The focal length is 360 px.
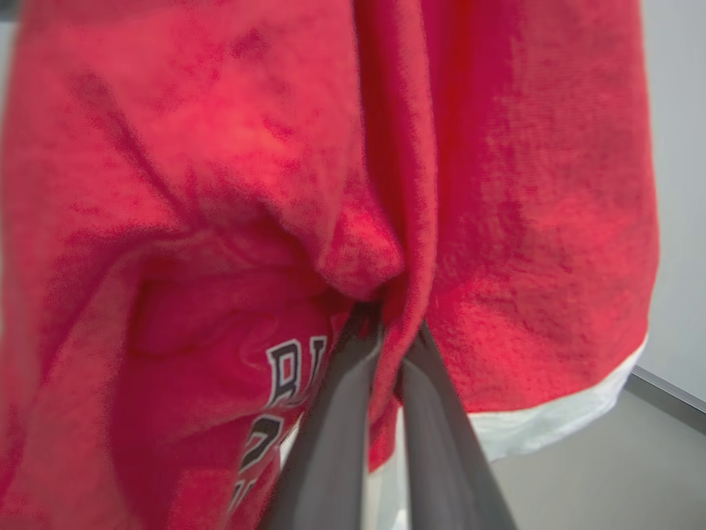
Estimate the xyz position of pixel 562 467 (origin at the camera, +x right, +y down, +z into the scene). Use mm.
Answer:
(317, 306, 522)

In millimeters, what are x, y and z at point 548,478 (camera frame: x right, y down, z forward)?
(289, 314, 510)

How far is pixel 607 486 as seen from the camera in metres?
0.501

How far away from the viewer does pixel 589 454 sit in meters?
0.536

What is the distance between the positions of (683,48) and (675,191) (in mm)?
165

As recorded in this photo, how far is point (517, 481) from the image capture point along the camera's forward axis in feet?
1.659

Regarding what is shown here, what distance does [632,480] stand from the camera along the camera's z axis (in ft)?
1.660

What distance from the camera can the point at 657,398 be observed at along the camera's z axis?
565mm

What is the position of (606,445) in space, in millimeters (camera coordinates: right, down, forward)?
(405, 290, 547)

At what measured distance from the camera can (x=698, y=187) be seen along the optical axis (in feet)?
1.342

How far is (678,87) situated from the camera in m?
0.382

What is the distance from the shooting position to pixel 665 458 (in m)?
0.528

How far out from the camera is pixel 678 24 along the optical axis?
1.170ft
